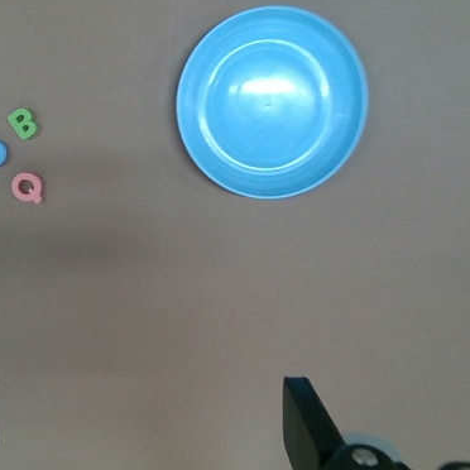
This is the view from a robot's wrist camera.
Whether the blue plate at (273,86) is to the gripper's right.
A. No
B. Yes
B. Yes
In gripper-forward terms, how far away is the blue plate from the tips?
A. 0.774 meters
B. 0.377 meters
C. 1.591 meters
B. 0.377 meters
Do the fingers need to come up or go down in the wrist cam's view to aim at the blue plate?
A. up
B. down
A. up
